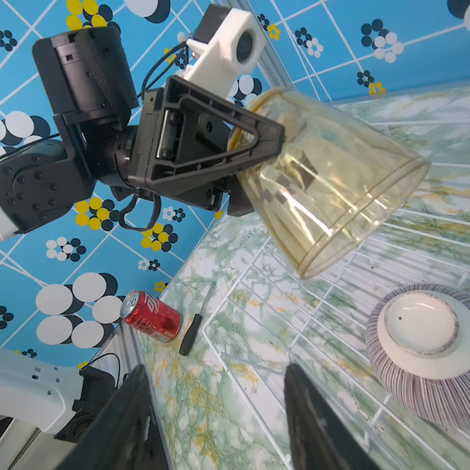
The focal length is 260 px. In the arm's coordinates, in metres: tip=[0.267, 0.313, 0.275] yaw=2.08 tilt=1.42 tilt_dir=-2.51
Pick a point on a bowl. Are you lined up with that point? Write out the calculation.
Bowl: at (448, 359)
Where the gripper would land, going straight down: below the image
Offset right in the image: about 0.080 m
Offset up in the image: about 0.054 m
Image right, in the arm's axes = (cos(yaw), sin(yaw)) = (cos(2.08), sin(2.08)) = (-0.487, 0.873)
Image up, in the arm's axes = (-sin(yaw), cos(yaw)) = (-0.873, -0.487)
Move = offset right * image right + offset up * image up = 0.080 * (-0.487, 0.873) + 0.054 * (-0.873, -0.487) = (-0.086, 0.044) m
New position = tip + move = (0.267, 0.313) + (-0.086, 0.044) = (0.181, 0.357) m
Distance to move = sqrt((-0.086)^2 + 0.044^2) = 0.097 m
Lined up (within 0.02 m)? 0.097 >= 0.02, so no
